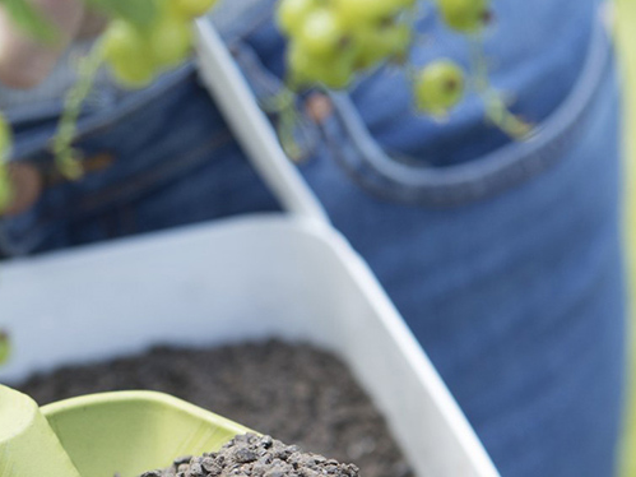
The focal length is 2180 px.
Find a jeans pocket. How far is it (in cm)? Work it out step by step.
Location: (486, 162)
Edge pixels: (346, 171), (606, 89)
Apparent span = √((606 − 346)² + (171 − 89)²) = 273 px
True span ≈ 9.0 cm
Distance from the camera = focal length × true span / apparent span = 2180 × 9.0 / 273 = 71.9 cm
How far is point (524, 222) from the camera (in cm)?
73.9
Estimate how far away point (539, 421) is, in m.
0.766
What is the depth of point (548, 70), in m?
0.722
